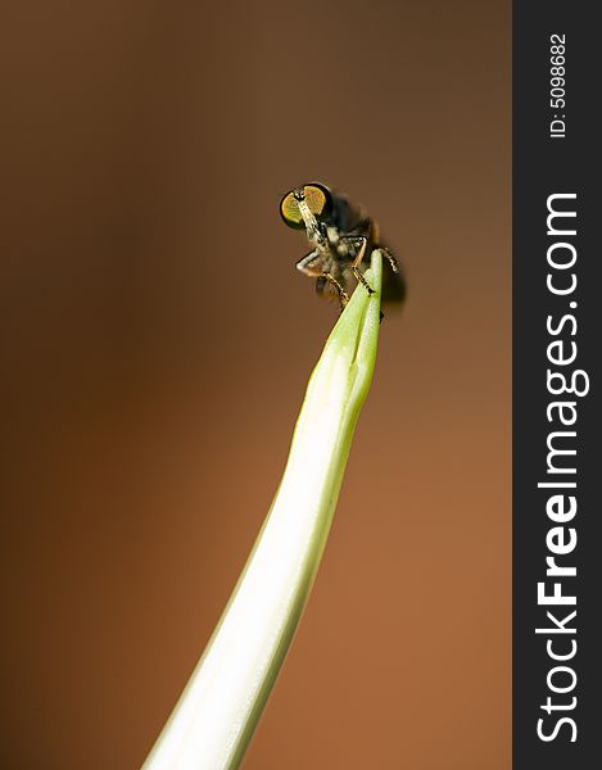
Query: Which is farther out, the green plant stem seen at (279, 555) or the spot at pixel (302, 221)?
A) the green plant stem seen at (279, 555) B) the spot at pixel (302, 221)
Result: B) the spot at pixel (302, 221)
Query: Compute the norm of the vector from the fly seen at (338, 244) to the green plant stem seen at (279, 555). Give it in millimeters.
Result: 26 millimeters
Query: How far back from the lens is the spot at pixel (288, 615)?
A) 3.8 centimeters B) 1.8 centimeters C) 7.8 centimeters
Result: C) 7.8 centimeters
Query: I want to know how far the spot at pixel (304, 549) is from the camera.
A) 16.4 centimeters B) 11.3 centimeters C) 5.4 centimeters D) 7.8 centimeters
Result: D) 7.8 centimeters
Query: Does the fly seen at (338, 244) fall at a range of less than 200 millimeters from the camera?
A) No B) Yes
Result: B) Yes
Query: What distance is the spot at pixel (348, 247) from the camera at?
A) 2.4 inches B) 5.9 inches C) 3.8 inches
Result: C) 3.8 inches
